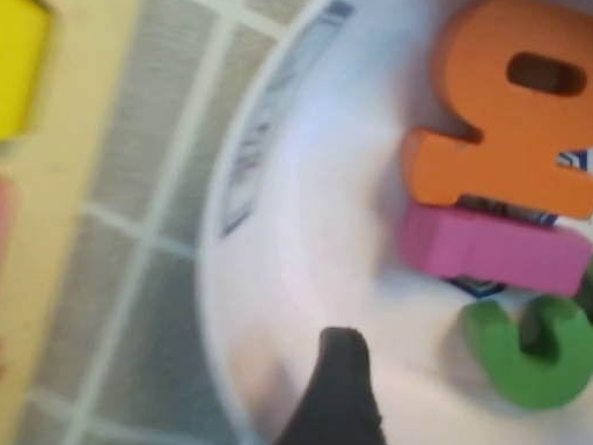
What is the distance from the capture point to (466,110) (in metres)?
0.13

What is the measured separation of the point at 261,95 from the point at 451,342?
0.267 feet

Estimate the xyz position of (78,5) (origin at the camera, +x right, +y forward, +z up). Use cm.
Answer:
(-3.8, 12.3, 3.8)

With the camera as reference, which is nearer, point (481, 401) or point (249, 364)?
point (249, 364)

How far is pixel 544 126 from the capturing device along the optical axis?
0.418 ft

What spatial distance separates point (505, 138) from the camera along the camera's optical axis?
0.13m

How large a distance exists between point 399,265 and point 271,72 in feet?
0.22

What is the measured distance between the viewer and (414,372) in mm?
152

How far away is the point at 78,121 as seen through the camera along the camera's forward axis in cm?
13.0

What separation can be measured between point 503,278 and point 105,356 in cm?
8.2

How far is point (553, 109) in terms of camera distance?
126mm

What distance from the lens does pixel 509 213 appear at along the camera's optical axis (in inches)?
5.52

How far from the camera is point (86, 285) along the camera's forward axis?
5.54 inches

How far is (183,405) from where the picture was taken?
0.493 feet

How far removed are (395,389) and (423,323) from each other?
1.5 cm

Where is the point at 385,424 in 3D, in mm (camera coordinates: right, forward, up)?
(18, 145, -42)

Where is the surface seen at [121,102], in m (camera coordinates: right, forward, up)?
(-0.032, 0.129, 0.022)

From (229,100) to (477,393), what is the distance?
3.24 inches
